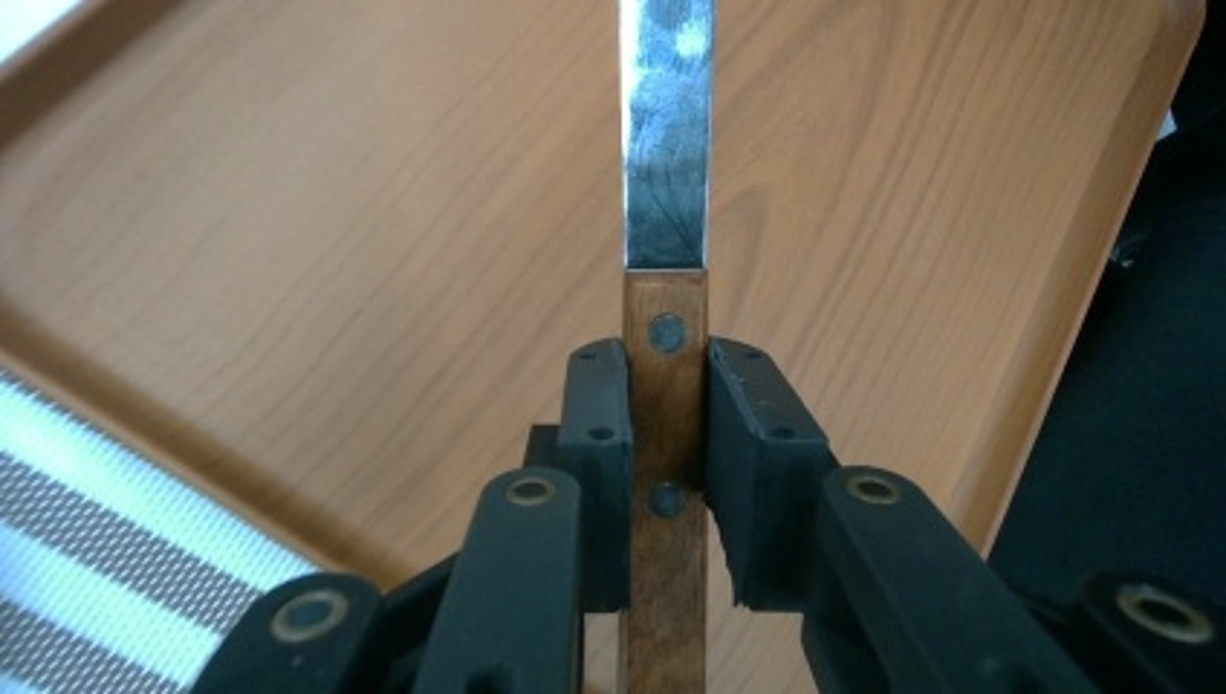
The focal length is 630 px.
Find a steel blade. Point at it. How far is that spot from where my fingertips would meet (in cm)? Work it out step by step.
Where the fingertips would meet: at (666, 388), depth ≈ 11.4 cm
Steel blade: at (657, 111), depth ≈ 8.7 cm
Forward = object depth - fingertip depth = 8.7 - 11.4 = -2.7 cm
Right of the fingertips ≈ -0.3 cm
Down from the fingertips ≈ -4.0 cm
Total distance = √(forward² + right² + down²) = √((-2.7)² + (-0.3)² + (-4.0)²) = 4.8 cm
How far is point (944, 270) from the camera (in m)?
0.216
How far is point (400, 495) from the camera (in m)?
0.152
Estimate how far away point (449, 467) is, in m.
0.157
